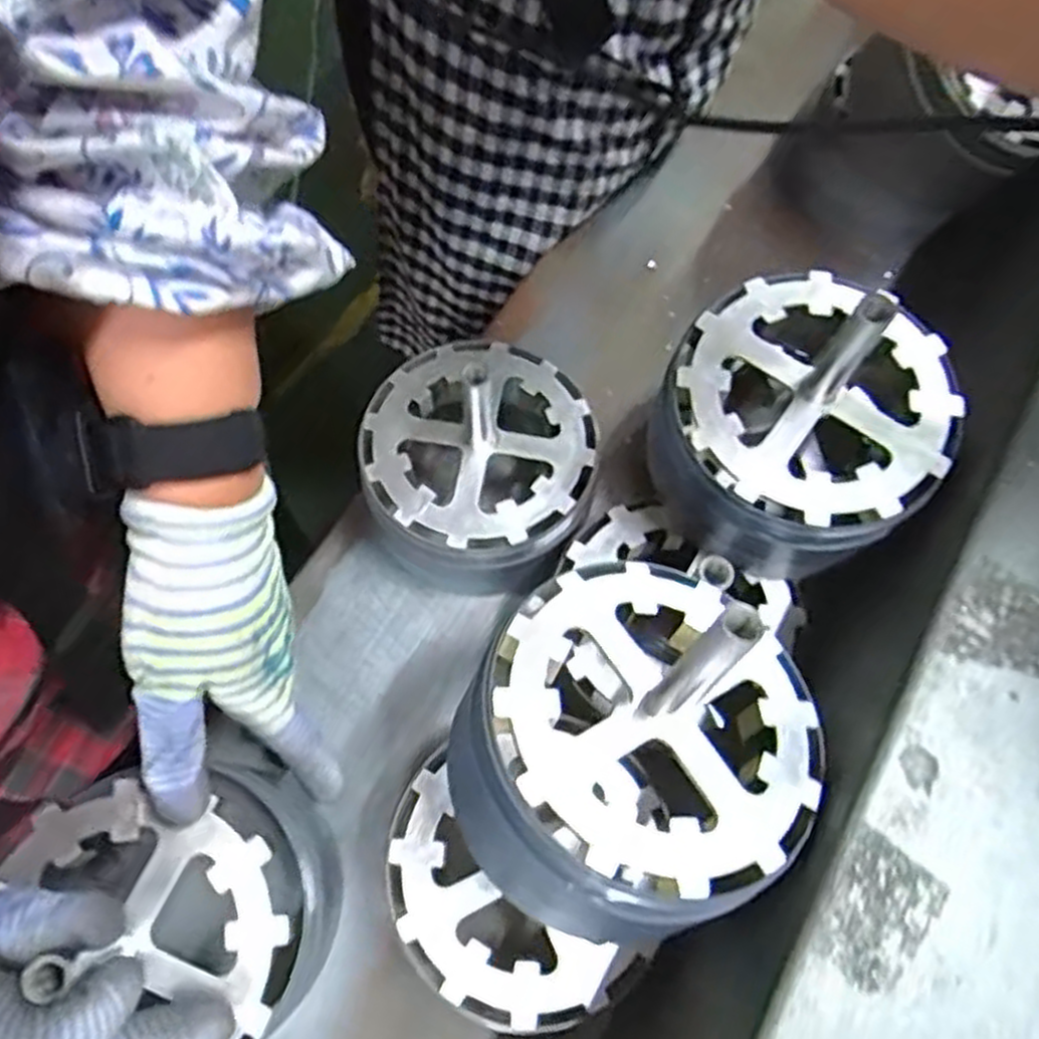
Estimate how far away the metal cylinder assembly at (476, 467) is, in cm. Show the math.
Endpoints: (479, 340), (479, 595)
Real span ≈ 14.7 cm
Span in pixels = 595 − 340 = 255 px
Focal length ≈ 790 px
Depth = focal length × real span / span in pixels = 790 × 14.7 / 255 = 45.5 cm
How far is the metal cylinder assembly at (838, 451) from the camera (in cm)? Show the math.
Endpoints: (647, 423), (964, 423)
Real span ≈ 14.4 cm
Span in pixels = 964 − 647 = 317 px
Depth = focal length × real span / span in pixels = 790 × 14.4 / 317 = 35.9 cm
